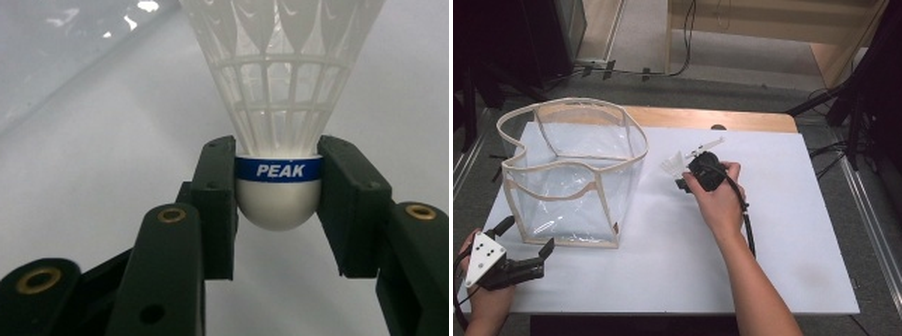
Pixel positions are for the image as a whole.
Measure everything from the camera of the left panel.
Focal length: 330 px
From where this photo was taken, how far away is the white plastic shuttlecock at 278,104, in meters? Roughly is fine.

It's roughly 0.08 meters from the lens.

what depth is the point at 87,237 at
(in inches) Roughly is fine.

That's 6 inches.

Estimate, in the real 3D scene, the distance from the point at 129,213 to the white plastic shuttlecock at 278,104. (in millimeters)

Approximately 108 millimeters.

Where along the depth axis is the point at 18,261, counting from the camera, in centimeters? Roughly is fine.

Close to 16 centimeters.

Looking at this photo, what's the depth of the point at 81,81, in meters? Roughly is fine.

Depth: 0.19 meters.

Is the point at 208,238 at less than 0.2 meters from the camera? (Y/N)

Y

